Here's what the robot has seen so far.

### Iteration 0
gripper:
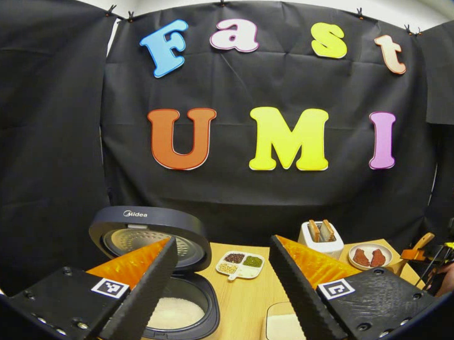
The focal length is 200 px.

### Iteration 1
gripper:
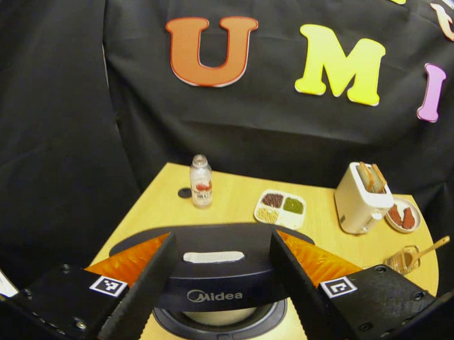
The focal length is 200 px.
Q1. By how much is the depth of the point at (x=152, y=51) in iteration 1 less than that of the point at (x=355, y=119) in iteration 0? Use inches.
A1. 7.3

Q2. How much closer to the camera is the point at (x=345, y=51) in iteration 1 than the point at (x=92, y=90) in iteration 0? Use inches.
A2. 8.9

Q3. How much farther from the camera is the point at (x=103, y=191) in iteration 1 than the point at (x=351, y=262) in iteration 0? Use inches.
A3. 8.4

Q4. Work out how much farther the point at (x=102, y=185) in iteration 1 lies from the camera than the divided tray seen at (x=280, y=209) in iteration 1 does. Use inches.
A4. 6.9

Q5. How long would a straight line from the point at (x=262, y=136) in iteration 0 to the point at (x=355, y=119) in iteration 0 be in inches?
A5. 17.1

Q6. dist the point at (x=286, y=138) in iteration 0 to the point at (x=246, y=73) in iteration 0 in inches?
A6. 13.8

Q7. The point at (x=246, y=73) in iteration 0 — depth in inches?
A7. 29.2

